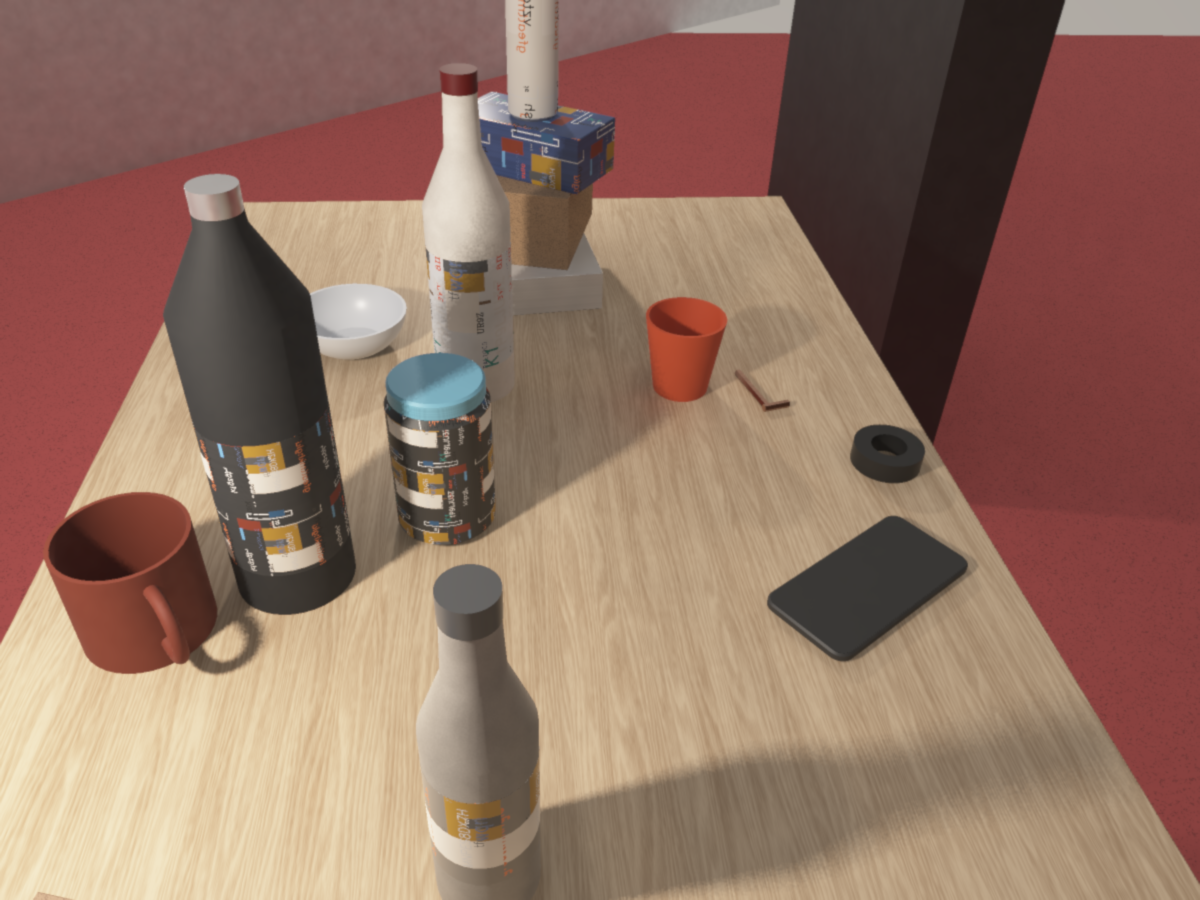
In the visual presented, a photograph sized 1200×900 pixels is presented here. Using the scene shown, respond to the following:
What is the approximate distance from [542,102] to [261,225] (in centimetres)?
43.7

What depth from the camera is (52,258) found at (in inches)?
109.62

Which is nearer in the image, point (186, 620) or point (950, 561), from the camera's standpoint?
point (186, 620)

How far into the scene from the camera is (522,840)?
50.6 centimetres

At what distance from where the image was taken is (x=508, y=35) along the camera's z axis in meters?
0.98

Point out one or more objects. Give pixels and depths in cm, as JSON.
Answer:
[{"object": "jar", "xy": [441, 447], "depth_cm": 71.2}, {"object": "hex key", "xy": [758, 396], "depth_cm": 94.8}]

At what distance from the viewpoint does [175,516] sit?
2.261 ft

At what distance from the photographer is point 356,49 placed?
3.71 m

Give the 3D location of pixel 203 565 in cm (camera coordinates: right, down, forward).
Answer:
(-27.9, 8.1, 68.6)

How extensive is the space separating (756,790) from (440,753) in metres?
0.24

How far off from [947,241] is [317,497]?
1.37 metres

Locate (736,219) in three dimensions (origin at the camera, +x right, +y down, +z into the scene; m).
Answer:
(0.181, -0.305, 1.291)

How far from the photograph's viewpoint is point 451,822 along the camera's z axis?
19.02 inches

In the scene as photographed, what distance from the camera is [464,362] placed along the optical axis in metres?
0.74

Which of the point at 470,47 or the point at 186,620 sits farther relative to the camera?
the point at 470,47

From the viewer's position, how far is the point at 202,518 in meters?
0.80

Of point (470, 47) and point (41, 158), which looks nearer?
point (41, 158)

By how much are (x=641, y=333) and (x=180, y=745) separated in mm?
615
